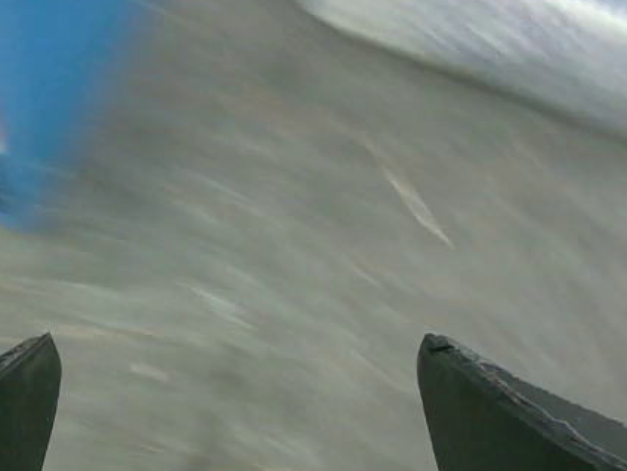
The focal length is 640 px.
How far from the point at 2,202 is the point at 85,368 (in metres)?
0.085

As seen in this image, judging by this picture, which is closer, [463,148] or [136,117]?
[136,117]

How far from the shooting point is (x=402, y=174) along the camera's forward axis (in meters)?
0.403

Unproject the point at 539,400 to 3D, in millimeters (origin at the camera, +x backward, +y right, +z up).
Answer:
(-105, 36, -27)

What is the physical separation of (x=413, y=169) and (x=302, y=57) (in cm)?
10.1

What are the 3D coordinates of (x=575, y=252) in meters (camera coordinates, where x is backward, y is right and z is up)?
(-0.421, 0.163, -0.012)

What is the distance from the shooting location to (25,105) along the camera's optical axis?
0.233 m

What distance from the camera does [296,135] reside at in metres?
0.389

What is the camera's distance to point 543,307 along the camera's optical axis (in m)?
0.393

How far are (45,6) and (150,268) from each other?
5.62 inches

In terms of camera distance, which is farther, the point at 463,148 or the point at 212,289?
the point at 463,148

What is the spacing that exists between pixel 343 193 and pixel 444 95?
114 mm

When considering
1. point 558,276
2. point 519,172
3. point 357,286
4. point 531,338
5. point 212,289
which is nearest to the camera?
point 212,289

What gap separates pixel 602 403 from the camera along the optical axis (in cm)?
37.7

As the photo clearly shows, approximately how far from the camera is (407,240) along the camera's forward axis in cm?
38.2

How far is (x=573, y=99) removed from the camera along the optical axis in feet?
1.441

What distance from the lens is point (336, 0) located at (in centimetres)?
39.6

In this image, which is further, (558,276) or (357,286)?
(558,276)

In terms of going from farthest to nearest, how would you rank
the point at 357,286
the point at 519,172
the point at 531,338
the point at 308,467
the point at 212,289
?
the point at 519,172 > the point at 531,338 > the point at 357,286 > the point at 212,289 > the point at 308,467

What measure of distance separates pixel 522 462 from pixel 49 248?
0.269 metres

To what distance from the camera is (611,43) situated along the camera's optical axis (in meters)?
0.369

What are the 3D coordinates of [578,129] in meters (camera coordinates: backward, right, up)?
(-0.470, 0.182, 0.072)

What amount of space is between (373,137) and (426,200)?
52 mm
